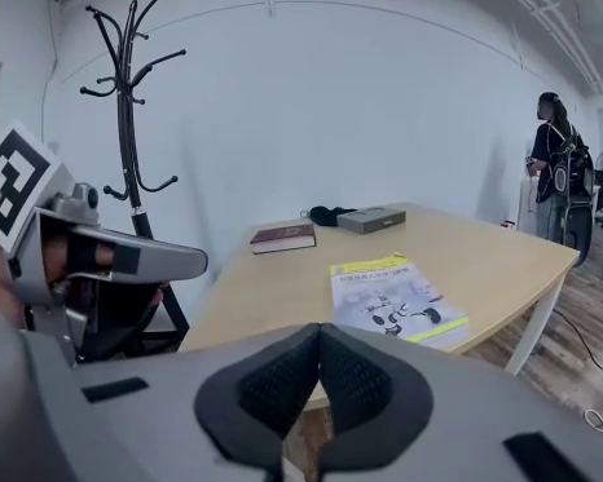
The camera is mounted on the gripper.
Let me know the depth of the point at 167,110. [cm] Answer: 86.9 cm.
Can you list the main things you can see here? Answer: I can see a table with books, a grey box and a black item on it, a black coat rack, a person with a backpack, and grippers.
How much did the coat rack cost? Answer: Can't tell from the photo.
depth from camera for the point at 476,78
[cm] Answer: 91.4 cm.
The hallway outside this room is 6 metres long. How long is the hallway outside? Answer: The hallway outside is 6 metres long.
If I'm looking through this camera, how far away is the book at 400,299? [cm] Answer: 30.2 cm.
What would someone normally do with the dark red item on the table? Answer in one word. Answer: Reading
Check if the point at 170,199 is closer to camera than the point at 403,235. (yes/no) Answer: No.
